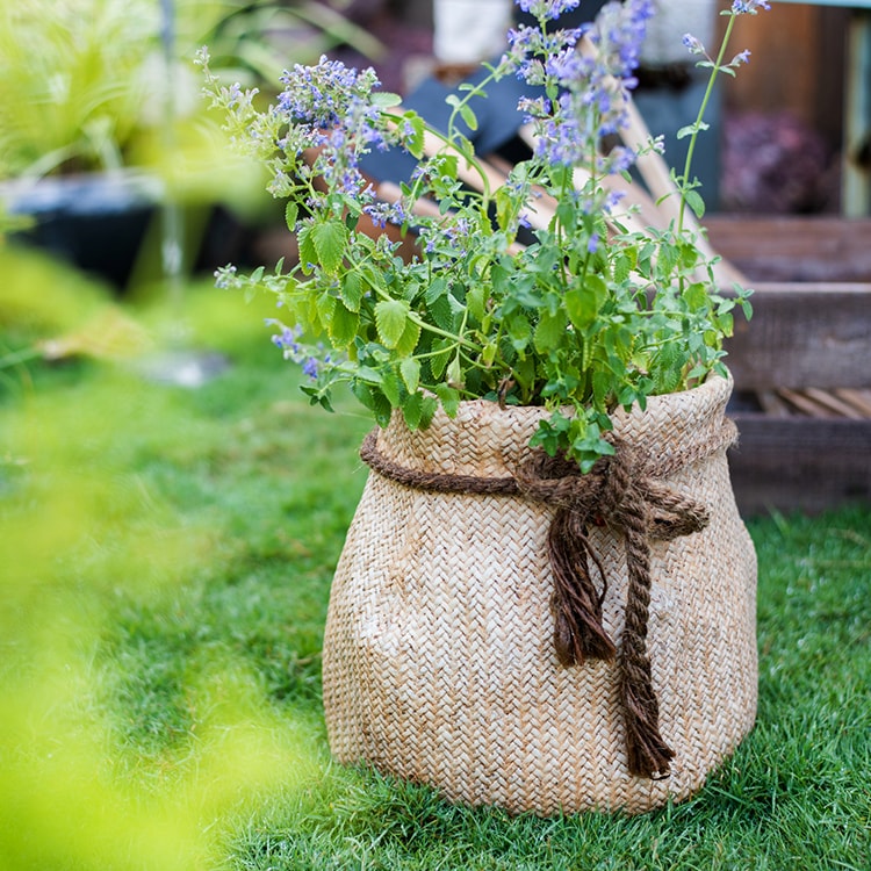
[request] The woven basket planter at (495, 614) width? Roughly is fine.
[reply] about 26cm
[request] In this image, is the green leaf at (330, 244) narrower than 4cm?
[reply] yep
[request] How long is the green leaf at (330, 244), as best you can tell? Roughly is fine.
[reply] about 3cm
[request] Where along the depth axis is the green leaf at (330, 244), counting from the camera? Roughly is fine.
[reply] about 99cm
